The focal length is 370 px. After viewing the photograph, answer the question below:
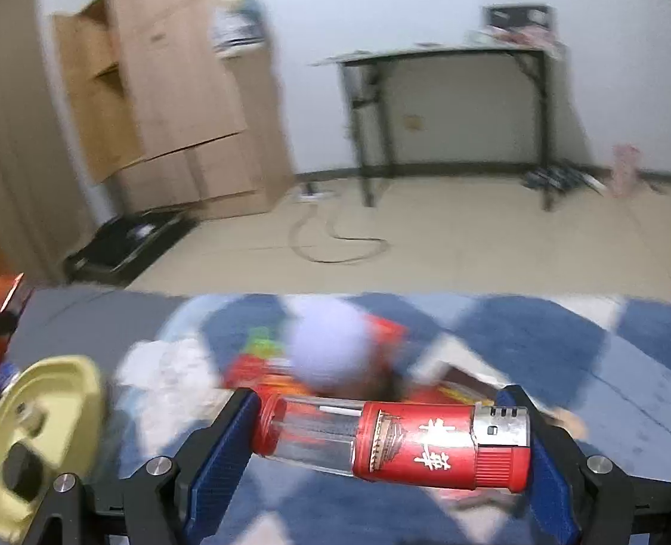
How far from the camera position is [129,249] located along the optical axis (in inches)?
69.12

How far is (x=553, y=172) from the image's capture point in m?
1.602

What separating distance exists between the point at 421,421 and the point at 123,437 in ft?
1.259

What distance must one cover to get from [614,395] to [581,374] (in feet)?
0.116

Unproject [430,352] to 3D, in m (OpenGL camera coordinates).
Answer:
(0.084, -0.071, -0.315)

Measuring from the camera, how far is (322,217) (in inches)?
70.03

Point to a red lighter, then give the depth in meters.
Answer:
(394, 443), 0.087 meters

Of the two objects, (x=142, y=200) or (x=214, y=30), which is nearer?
(x=214, y=30)

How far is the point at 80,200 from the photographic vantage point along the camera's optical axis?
199.6 centimetres

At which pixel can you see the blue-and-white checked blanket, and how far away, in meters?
(582, 351), 0.265 meters

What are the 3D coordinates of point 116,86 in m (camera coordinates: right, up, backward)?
(-1.566, 1.311, -2.025)

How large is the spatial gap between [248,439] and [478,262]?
127.4 cm

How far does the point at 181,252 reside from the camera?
1.842 m

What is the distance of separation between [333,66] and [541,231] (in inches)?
56.44

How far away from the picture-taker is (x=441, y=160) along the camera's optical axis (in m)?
1.995

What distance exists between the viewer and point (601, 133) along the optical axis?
1554 mm

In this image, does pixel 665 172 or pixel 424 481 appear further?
pixel 665 172

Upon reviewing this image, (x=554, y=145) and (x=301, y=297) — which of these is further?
(x=554, y=145)

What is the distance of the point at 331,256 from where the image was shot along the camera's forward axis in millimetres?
1469
